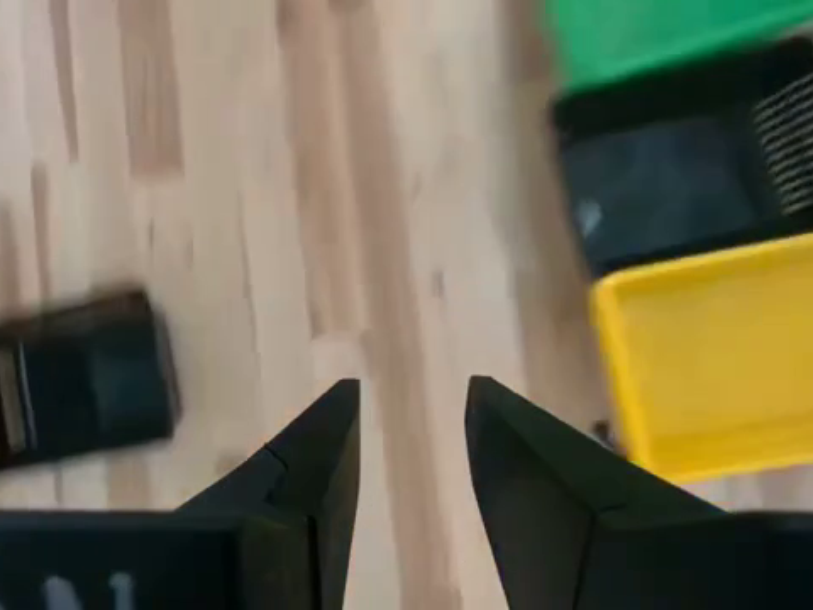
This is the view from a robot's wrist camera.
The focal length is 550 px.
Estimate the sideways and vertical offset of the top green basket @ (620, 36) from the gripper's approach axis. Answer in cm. right by 16.1 cm / up by 9.6 cm
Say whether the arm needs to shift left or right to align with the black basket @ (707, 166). right
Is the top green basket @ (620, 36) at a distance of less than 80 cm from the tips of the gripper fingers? yes
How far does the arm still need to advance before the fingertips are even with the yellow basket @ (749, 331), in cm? 20.9 cm
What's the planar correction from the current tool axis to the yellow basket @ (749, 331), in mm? right by 223 mm / down by 75 mm
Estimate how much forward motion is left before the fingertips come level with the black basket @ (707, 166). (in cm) 27.3 cm
